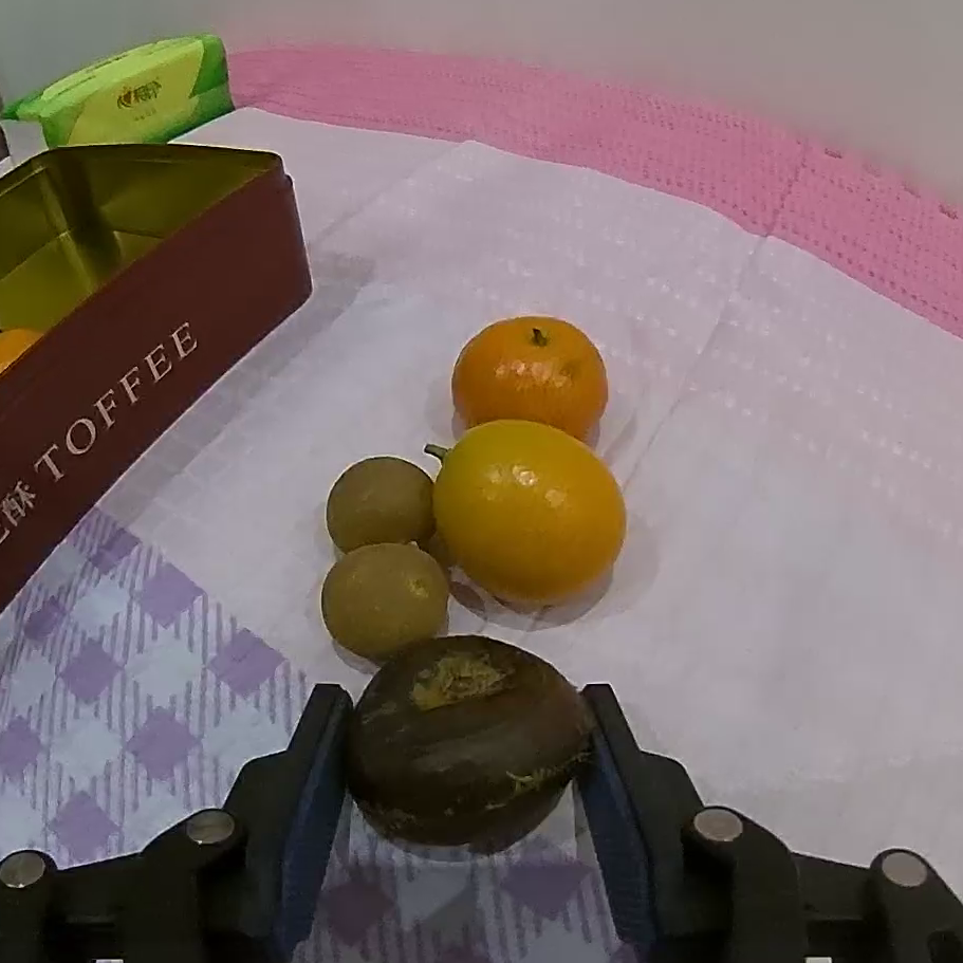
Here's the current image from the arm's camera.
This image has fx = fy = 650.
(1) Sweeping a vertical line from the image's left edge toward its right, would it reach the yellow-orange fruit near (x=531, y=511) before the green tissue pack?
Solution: No
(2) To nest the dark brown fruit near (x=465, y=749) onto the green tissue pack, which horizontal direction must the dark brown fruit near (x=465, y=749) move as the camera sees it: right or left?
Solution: Left
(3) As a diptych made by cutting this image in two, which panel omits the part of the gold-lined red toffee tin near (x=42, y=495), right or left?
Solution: Right
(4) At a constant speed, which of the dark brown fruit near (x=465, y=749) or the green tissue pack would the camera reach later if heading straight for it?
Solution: The green tissue pack
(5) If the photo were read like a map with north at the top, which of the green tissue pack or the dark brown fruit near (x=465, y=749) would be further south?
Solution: The dark brown fruit
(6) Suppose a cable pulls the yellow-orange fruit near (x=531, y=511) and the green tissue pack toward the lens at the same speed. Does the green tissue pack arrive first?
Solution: No
